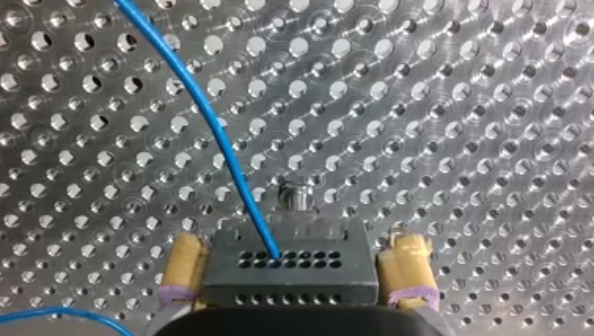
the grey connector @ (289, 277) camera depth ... 5 inches
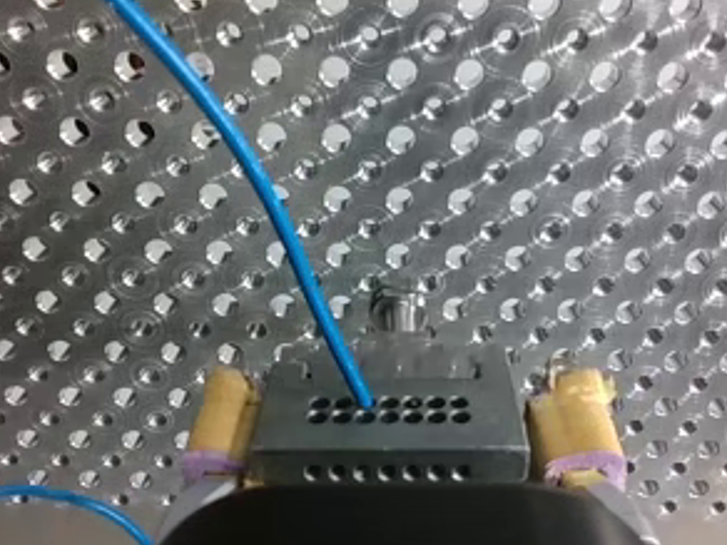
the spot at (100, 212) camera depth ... 10 inches
